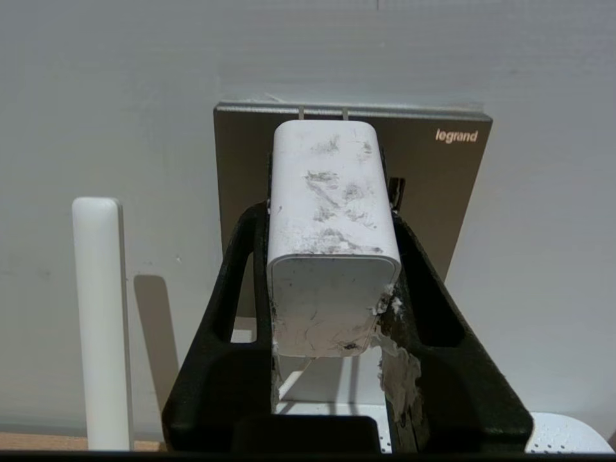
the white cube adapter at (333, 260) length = 0.066 m
